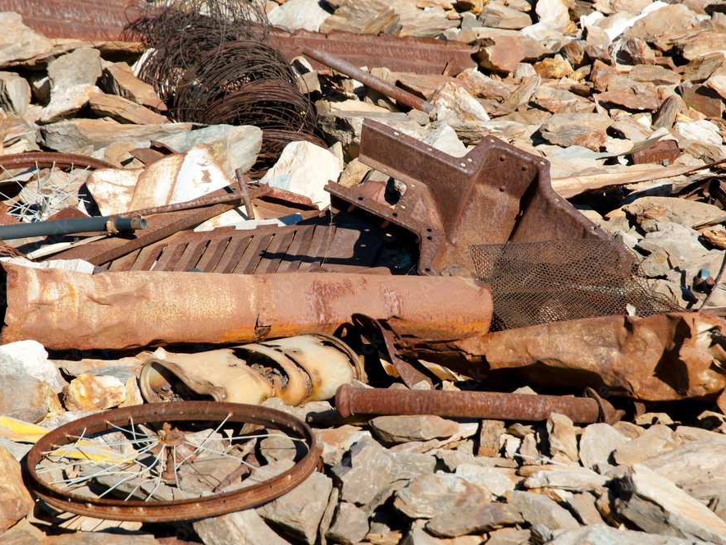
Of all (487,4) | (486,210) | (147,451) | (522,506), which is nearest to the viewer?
(522,506)

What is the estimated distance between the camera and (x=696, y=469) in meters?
2.27

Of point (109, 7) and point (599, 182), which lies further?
point (109, 7)

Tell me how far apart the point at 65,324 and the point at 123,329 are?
0.25m

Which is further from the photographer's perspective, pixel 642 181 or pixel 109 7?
pixel 109 7

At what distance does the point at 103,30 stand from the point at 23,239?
175 inches

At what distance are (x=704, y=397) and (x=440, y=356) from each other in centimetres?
129

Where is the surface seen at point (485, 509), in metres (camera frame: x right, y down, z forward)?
(0.43, 0.84, 2.03)

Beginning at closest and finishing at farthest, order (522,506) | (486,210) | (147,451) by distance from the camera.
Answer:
(522,506) < (147,451) < (486,210)

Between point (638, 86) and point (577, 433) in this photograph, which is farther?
point (638, 86)

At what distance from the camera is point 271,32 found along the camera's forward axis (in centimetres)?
890

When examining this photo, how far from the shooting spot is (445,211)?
3.98 meters

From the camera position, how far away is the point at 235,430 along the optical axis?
263 centimetres

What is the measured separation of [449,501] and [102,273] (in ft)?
6.40

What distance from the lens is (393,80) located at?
772 centimetres

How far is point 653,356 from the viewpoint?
2687mm

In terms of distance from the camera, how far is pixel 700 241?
4337 mm

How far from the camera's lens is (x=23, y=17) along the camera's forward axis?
7263mm

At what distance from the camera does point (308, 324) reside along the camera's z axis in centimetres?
307

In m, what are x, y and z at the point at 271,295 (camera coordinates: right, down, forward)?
(-0.48, 0.12, 3.04)

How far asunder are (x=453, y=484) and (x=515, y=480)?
1.09 feet

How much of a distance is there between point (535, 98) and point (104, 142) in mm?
5374

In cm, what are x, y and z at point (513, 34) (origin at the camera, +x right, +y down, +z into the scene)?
(248, -393, 944)
